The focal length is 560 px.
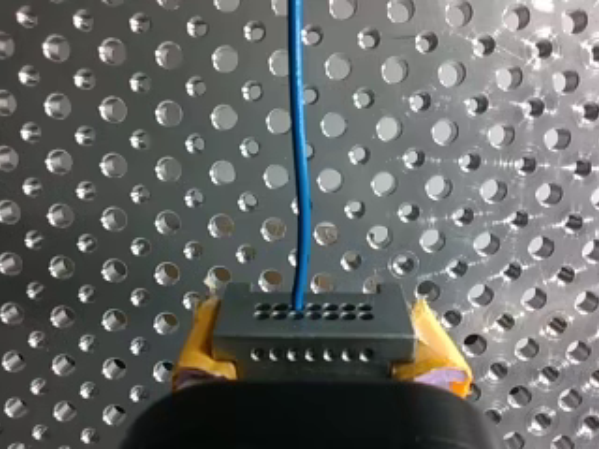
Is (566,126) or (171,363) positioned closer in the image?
(566,126)

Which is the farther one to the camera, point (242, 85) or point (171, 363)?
point (171, 363)

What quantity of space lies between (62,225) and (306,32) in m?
0.12

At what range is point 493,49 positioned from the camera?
0.20 metres

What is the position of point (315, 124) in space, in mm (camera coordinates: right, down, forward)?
(6, -36, 206)

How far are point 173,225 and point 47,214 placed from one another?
1.83 inches

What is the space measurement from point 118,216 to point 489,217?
0.14m

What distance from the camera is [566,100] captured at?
202 millimetres

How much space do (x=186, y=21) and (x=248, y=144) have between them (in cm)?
4.7

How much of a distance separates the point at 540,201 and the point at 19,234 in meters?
0.20

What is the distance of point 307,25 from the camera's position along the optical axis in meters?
0.20

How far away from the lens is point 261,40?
201 mm

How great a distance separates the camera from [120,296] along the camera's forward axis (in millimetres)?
219

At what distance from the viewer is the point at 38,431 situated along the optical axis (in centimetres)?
23.1

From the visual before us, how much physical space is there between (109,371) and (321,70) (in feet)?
0.47

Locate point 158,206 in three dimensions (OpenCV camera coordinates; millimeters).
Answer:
(-53, -7, 212)

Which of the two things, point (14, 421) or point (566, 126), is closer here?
point (566, 126)

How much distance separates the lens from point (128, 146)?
0.684 feet

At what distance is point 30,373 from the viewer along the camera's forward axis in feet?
0.74

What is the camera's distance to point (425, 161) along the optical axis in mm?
207

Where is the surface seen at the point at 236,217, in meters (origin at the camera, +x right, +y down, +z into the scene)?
(-0.024, -0.002, 0.212)
